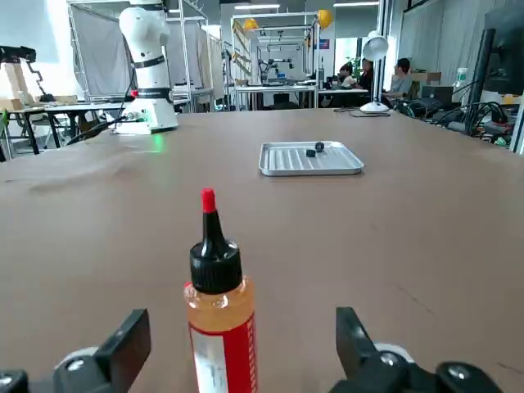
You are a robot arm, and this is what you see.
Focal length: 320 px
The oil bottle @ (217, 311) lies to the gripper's left.
